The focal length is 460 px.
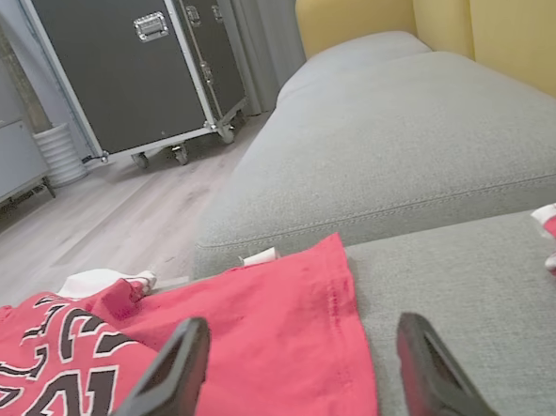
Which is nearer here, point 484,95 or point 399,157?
point 399,157

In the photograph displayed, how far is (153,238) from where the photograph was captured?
1727 mm

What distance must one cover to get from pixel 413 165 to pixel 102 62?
2.41 m

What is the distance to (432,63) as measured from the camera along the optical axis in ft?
3.84

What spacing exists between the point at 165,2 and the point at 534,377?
259.5 cm

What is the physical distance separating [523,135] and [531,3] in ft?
1.52

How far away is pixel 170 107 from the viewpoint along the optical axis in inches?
104.36

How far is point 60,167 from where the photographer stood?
320.2 cm

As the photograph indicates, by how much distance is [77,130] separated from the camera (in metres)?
3.65

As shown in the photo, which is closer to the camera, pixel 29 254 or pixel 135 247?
pixel 135 247

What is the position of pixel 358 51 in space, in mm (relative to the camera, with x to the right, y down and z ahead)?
(336, -639, 2052)

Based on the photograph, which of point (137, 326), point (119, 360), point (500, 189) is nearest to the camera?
point (119, 360)

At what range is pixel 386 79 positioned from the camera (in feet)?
3.53

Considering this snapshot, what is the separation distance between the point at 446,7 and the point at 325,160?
1217 millimetres

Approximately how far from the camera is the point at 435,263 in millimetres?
303

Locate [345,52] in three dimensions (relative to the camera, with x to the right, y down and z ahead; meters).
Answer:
(0.290, -0.654, 2.117)

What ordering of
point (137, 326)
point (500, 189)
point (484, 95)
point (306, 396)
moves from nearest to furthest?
point (306, 396)
point (137, 326)
point (500, 189)
point (484, 95)

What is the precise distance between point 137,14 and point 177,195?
3.176 feet

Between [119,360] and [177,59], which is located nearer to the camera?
[119,360]

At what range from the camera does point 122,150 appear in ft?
9.12

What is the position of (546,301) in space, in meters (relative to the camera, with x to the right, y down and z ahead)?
(0.139, 0.048, 0.230)

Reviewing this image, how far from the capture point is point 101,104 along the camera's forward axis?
2.70 meters

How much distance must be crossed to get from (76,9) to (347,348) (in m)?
2.74
